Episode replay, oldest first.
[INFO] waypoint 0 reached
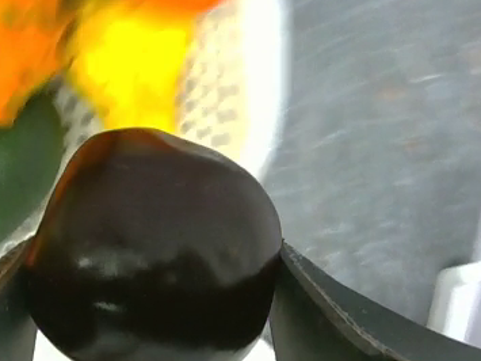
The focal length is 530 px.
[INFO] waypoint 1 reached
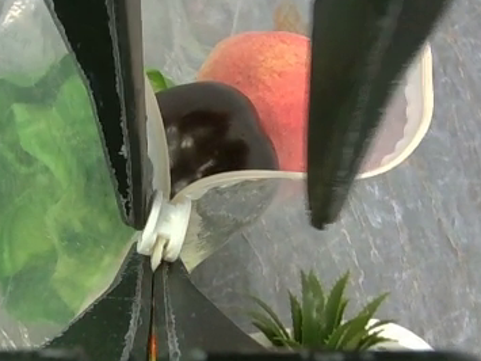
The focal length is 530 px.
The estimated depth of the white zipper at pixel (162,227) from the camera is twelve centimetres.
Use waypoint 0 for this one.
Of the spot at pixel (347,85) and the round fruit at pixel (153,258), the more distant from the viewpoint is the spot at pixel (347,85).
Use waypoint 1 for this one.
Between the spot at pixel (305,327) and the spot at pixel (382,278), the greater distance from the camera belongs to the spot at pixel (382,278).
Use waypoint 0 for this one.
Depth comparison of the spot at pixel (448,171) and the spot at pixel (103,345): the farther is the spot at pixel (448,171).
